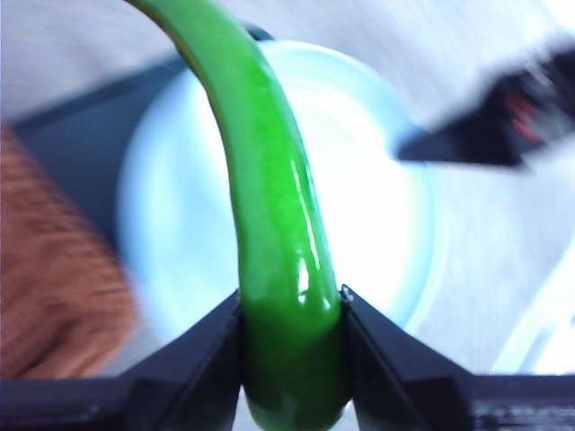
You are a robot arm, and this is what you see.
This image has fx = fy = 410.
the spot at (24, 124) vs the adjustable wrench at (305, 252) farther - Not in the image
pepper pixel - (269, 224)
